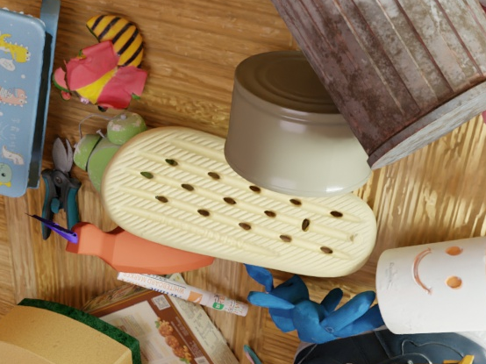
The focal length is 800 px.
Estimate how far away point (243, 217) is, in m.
0.733
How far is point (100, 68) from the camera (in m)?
0.748
